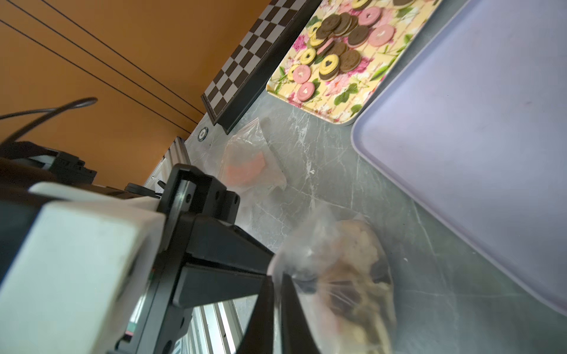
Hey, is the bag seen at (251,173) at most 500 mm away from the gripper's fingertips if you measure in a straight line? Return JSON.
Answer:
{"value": true}
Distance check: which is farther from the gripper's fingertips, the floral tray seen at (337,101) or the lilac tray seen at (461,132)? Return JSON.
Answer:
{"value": "floral tray"}
